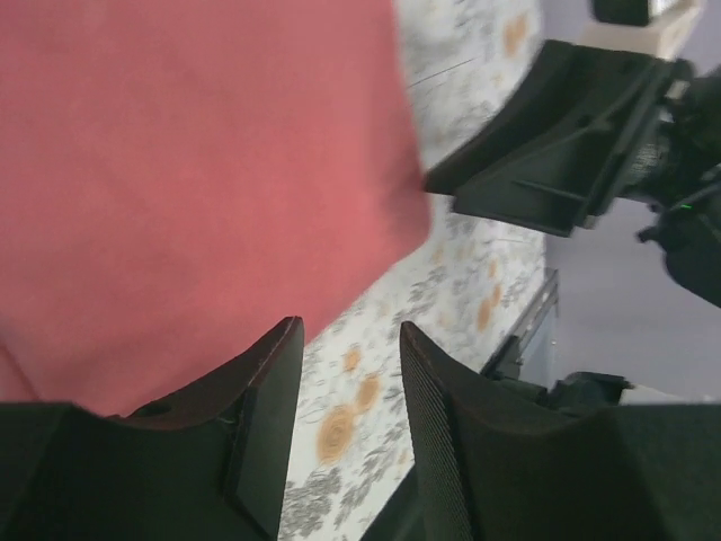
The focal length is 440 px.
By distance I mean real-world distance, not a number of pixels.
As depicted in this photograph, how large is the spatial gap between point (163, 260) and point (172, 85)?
70 millimetres

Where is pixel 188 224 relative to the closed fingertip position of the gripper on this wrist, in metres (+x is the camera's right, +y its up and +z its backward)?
(-0.066, 0.039, -0.034)

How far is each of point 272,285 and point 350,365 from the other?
118 millimetres

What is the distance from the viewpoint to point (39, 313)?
0.477ft

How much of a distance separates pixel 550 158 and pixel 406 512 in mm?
335

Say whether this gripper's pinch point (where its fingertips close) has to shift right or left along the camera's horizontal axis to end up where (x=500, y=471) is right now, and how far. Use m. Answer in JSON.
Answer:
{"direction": "right", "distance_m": 0.019}

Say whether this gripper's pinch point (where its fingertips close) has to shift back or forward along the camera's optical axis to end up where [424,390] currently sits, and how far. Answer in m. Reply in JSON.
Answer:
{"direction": "back", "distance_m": 0.057}

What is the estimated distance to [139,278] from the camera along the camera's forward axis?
0.169 meters

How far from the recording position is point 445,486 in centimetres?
7.3

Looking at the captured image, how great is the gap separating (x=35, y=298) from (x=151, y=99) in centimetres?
8.4

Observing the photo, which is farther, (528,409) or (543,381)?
(543,381)

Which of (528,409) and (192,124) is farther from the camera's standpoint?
(192,124)

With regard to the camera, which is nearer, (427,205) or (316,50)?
(316,50)

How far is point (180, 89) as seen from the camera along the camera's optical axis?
17.7 cm

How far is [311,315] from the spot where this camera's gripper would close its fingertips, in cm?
10.3

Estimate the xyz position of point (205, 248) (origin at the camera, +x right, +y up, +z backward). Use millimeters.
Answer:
(-63, 11, -191)

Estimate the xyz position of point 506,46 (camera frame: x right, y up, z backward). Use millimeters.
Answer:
(169, 249, -478)

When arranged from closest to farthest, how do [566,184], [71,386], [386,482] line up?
[71,386]
[566,184]
[386,482]

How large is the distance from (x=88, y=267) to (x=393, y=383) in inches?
10.44

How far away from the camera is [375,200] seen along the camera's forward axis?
0.281m

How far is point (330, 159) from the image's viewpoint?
245mm

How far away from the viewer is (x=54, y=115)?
146 mm

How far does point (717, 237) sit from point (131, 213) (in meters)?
0.338

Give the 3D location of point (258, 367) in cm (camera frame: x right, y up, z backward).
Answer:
(-2.1, -2.1, -9.8)

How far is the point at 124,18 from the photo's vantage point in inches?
6.33

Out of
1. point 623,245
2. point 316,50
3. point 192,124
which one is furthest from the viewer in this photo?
point 623,245

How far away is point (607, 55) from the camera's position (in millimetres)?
240
